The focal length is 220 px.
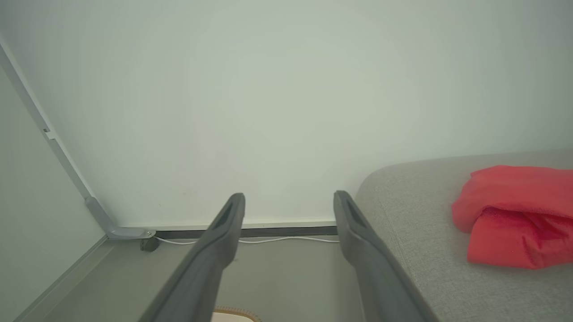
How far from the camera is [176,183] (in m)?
0.782

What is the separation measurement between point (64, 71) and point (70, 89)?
5.0cm

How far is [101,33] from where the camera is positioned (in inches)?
22.08

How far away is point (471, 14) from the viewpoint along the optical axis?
447 mm

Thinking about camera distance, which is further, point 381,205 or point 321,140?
point 321,140

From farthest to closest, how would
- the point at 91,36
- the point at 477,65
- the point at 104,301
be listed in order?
1. the point at 104,301
2. the point at 91,36
3. the point at 477,65

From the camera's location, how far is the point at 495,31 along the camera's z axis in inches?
17.94

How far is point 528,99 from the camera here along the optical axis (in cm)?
51.5

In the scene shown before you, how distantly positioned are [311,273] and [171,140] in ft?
1.993

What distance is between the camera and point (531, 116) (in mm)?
535

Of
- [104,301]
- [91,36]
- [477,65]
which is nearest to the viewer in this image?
[477,65]

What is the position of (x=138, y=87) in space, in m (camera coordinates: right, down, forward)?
(-0.421, -0.260, 0.624)

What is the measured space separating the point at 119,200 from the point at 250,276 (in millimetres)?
608

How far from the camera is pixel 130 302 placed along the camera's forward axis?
675mm

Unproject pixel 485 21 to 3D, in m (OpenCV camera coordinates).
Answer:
(0.429, -0.338, 0.450)

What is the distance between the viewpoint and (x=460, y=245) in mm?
258

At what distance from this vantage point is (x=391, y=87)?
0.550 m

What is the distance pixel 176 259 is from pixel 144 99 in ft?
1.834

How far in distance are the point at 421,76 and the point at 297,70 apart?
0.302 metres

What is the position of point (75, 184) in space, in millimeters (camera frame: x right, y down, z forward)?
(-764, 23, 780)

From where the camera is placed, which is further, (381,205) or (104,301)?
(104,301)

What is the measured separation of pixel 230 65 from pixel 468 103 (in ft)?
2.012

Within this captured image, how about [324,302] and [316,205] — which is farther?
[316,205]
